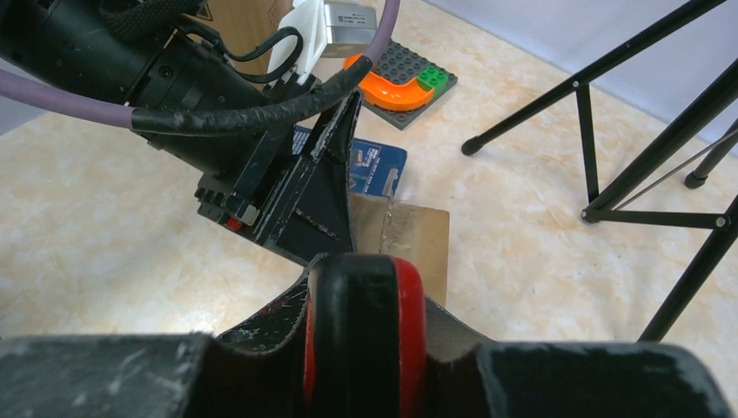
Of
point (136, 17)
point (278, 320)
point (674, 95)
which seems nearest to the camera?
point (278, 320)

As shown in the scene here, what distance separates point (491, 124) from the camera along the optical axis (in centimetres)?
49.4

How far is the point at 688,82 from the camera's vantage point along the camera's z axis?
49.8 centimetres

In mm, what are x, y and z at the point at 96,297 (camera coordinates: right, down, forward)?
(-258, 81, 352)

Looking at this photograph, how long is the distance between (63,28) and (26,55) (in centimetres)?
2.0

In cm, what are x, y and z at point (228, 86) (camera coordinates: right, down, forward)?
(-7.1, -6.3, 18.8)

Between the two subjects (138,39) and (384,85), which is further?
(384,85)

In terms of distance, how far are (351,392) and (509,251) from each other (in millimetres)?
362

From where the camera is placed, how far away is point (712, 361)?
0.348 metres

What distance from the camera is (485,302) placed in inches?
14.47

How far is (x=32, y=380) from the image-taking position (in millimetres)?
34

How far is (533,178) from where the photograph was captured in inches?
17.76

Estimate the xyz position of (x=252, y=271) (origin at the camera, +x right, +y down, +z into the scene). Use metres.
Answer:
(-0.116, 0.059, 0.374)

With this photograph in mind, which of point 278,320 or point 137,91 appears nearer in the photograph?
point 278,320

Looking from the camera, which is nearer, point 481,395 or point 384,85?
point 481,395

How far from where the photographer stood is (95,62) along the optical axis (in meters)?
0.157

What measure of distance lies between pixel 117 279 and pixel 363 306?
1.250ft

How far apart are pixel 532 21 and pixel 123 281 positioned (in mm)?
645

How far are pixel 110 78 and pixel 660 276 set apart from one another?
49.4 cm

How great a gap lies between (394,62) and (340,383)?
20.46 inches

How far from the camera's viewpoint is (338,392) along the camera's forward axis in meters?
0.071

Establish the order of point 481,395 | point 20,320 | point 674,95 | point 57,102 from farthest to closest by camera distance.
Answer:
point 674,95 → point 20,320 → point 57,102 → point 481,395

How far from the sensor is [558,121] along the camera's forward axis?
1.649 feet
